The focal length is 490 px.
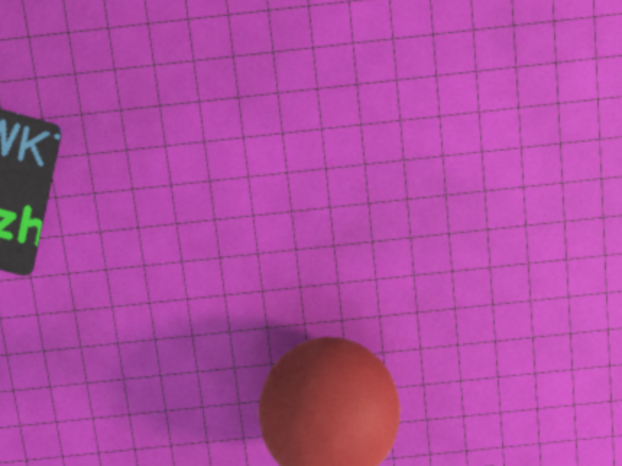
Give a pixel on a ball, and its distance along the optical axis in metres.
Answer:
[329, 411], 0.131 metres

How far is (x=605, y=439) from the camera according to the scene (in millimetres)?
172

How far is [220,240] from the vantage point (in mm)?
170

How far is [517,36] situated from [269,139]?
0.089m

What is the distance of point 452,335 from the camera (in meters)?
0.170

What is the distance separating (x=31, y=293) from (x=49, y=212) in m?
0.030

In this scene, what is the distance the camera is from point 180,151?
0.168 m

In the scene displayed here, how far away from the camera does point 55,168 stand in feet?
0.558

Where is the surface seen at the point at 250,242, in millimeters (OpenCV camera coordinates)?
(-21, 3, 170)

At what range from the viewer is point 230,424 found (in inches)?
6.97

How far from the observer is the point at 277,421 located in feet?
0.447

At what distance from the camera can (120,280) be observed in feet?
0.568

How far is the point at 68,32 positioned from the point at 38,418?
135 millimetres

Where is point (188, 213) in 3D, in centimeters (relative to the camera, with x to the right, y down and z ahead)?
(-4.2, -0.7, 17.0)
